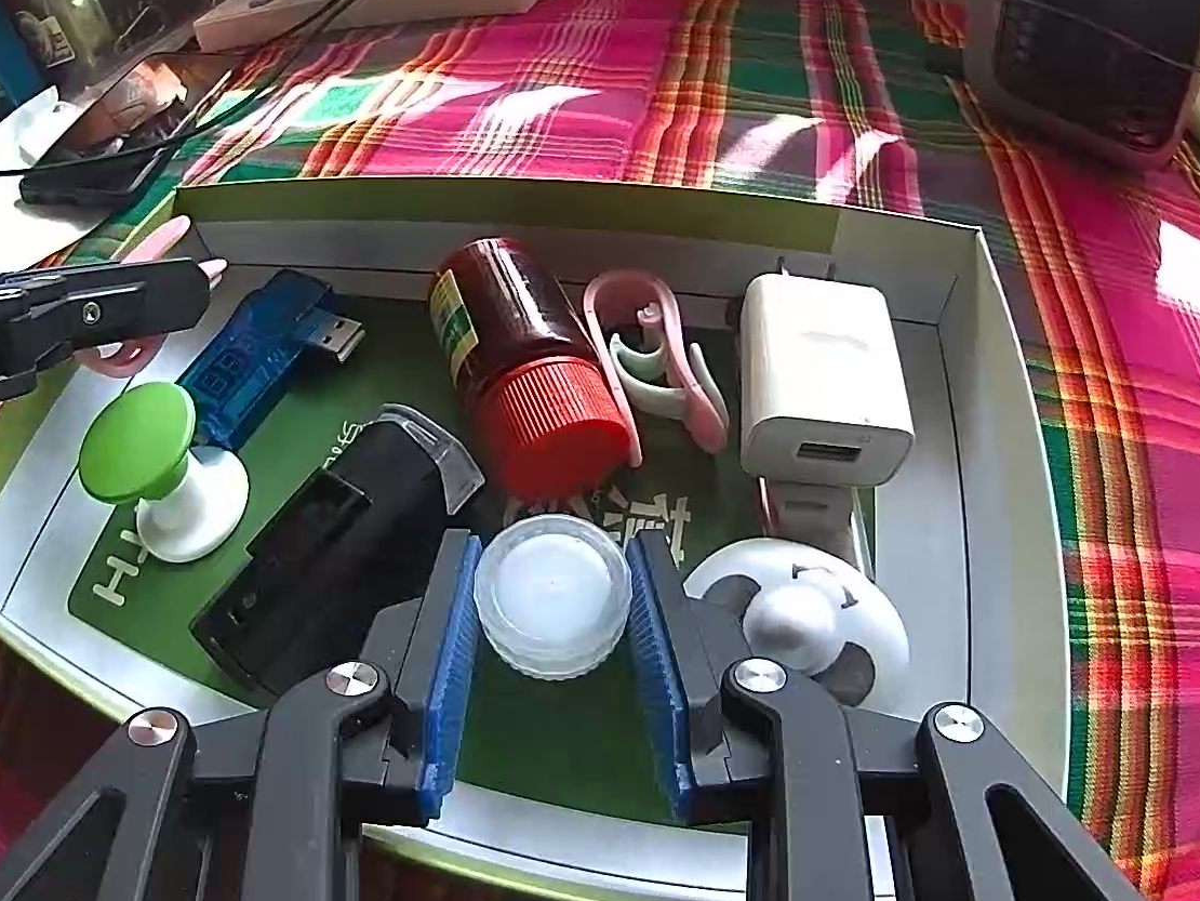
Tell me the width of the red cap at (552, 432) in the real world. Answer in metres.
Around 0.026 m across.

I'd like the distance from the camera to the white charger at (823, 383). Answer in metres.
Around 0.117 m.

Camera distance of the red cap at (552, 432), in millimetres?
The red cap at (552, 432) sits about 122 mm away.

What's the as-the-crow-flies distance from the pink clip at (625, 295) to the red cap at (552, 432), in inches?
roughly 2.0 in

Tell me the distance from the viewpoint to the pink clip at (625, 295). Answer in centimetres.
15.9 cm, roughly.

